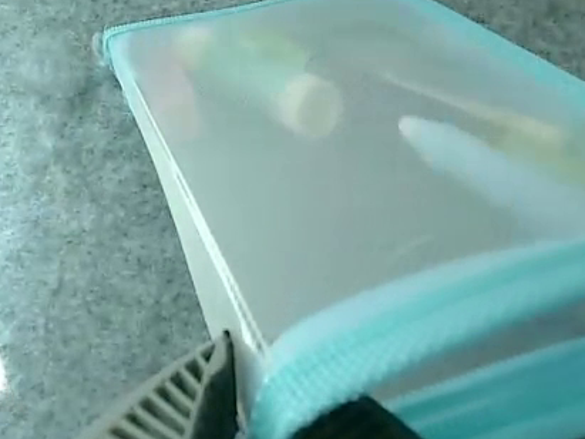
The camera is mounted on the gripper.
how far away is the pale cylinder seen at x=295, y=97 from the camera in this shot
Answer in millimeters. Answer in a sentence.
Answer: The camera sees the pale cylinder seen at x=295, y=97 at a depth of 219 millimeters.
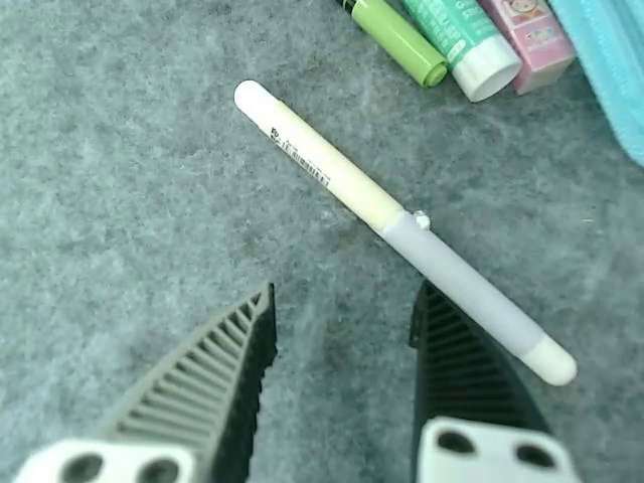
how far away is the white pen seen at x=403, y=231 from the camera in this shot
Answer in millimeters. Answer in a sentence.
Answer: The camera sees the white pen seen at x=403, y=231 at a depth of 145 millimeters.
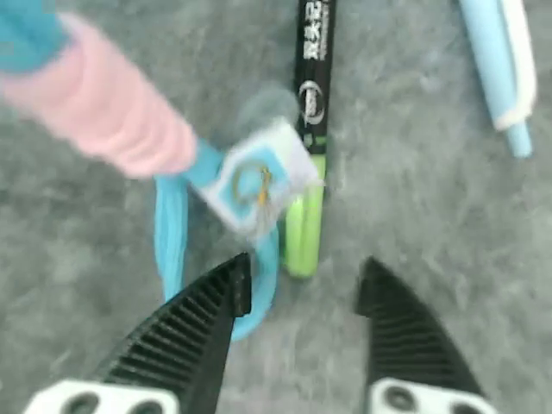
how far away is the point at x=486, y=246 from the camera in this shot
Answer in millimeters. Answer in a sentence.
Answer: The camera sees the point at x=486, y=246 at a depth of 137 millimeters.
